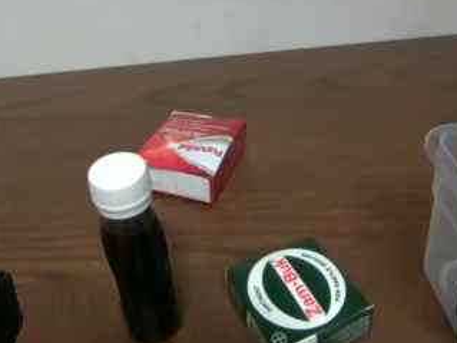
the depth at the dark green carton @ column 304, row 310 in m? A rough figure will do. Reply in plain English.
0.25 m or so.

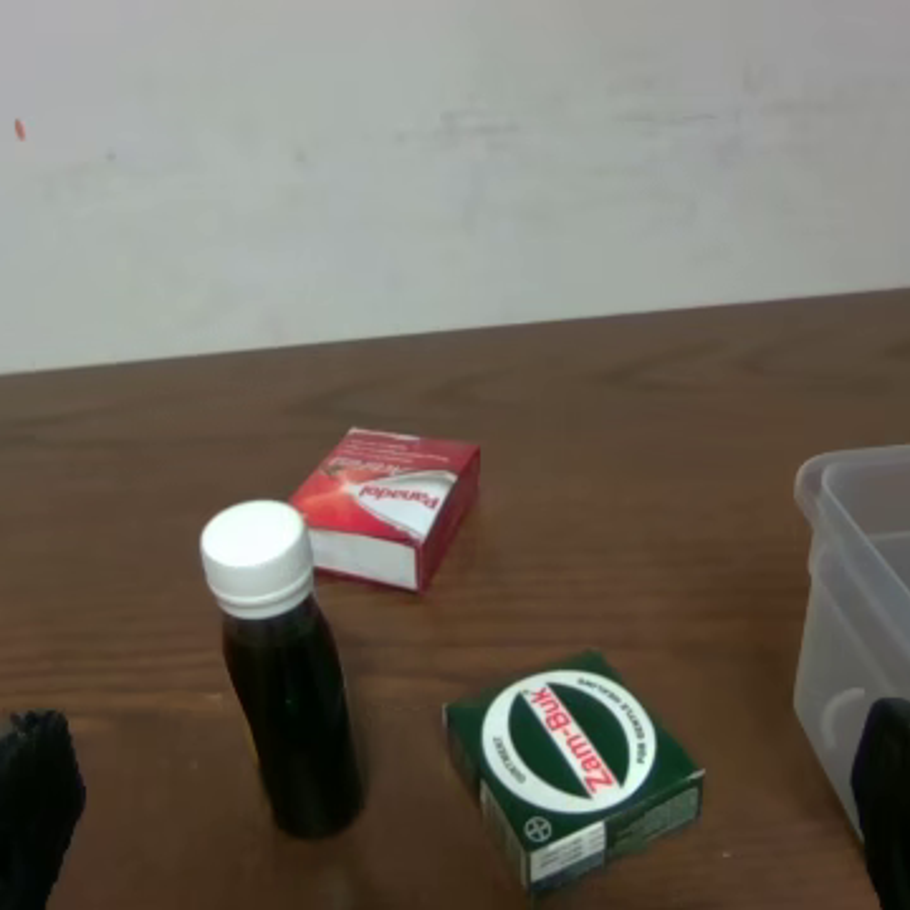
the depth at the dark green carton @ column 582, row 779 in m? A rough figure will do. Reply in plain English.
0.25 m or so.

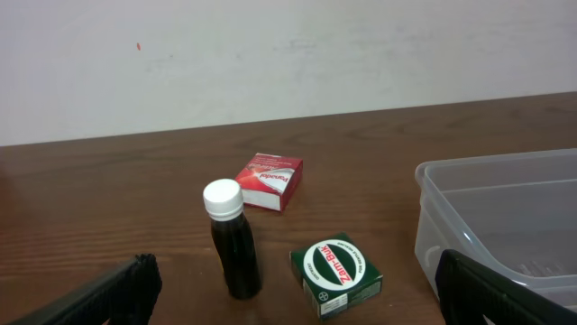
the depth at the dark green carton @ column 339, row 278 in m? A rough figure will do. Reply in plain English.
0.25 m or so.

